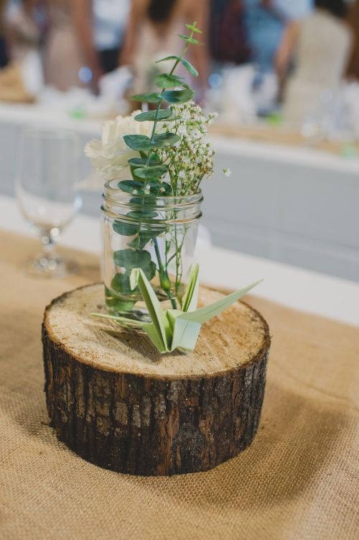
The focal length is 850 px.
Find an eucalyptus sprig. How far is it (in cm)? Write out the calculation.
Position in the image: (153, 168)
Endpoints: (127, 289), (187, 26)
Size in pixels = √((187 − 127)² + (289 − 26)²) = 270 px
Real size ≈ 20.9 cm
Distance = focal length × real size ÷ size in pixels = 850 × 20.9 ÷ 270 = 65.8 cm
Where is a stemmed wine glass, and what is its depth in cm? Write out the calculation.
Position in the image: (49, 193)
Endpoints: (46, 128), (50, 276)
Size in pixels = √((50 − 46)² + (276 − 128)²) = 148 px
Real size ≈ 17.1 cm
Distance = focal length × real size ÷ size in pixels = 850 × 17.1 ÷ 148 = 98.2 cm
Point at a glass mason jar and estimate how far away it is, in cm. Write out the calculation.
Position in the image: (146, 247)
Endpoints: (135, 318), (155, 195)
Size in pixels = √((155 − 135)² + (318 − 195)²) = 125 px
Real size ≈ 10.1 cm
Distance = focal length × real size ÷ size in pixels = 850 × 10.1 ÷ 125 = 68.7 cm
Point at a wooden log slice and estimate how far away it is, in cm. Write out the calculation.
Position in the image: (152, 387)
Endpoints: (47, 374), (262, 400)
Size in pixels = √((262 − 47)² + (400 − 374)²) = 217 px
Real size ≈ 17.2 cm
Distance = focal length × real size ÷ size in pixels = 850 × 17.2 ÷ 217 = 67.4 cm
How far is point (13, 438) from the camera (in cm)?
69.7
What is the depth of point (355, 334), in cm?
89.7
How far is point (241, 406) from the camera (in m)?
0.683
